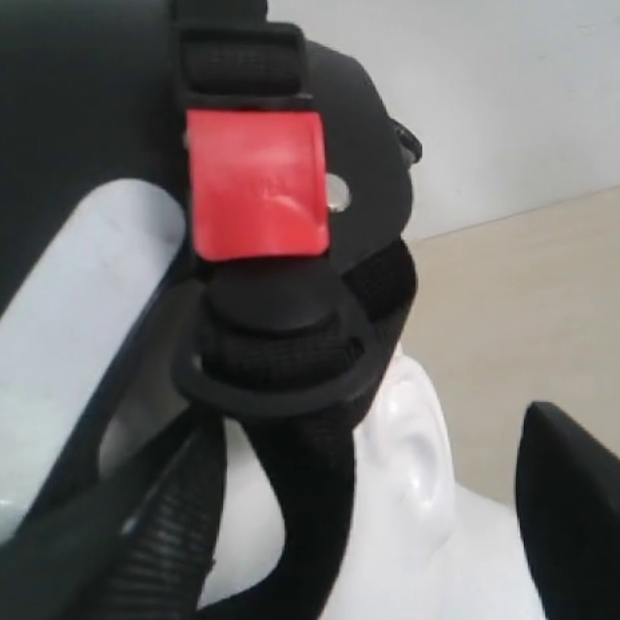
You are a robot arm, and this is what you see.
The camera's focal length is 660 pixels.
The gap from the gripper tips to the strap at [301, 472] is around 1.8 cm.
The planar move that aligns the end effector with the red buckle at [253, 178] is 1.9 cm to the left and 4.9 cm up.
